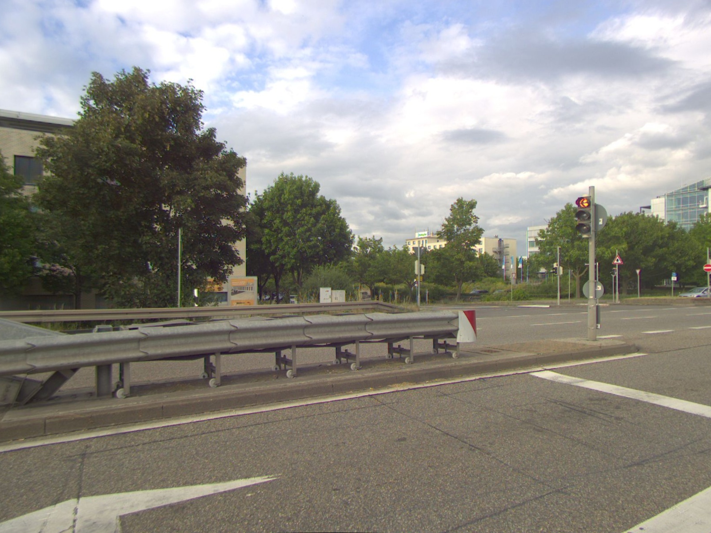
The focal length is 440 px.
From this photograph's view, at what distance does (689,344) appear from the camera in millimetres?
9823

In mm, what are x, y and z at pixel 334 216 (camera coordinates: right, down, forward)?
(-2066, -4696, 42292)

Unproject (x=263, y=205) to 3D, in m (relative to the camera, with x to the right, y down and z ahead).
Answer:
(-9.66, -6.10, 45.52)

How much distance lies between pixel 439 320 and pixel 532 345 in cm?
250

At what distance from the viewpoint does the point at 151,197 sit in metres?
17.2

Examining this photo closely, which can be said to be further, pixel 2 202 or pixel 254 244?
pixel 254 244

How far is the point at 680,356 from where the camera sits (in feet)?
27.6

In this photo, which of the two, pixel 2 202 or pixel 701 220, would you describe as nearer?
pixel 2 202

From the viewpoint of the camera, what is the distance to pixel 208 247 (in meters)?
17.3

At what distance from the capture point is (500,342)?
9042mm

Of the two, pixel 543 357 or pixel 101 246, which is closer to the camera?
pixel 543 357

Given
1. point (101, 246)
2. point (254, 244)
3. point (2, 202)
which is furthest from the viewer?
point (254, 244)

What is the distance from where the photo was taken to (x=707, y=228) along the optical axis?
221 ft

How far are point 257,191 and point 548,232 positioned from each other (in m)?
34.4

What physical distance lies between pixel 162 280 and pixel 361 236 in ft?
200

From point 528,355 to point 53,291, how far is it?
33.9 metres

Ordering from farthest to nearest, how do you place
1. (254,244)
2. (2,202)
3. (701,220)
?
(701,220) → (254,244) → (2,202)

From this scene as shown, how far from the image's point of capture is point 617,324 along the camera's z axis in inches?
563

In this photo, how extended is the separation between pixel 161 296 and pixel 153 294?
0.79 meters

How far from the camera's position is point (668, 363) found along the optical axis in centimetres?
765

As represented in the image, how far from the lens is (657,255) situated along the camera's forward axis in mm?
59553

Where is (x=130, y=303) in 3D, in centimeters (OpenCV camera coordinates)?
(-799, 126, 1513)

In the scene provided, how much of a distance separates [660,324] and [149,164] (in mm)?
18244
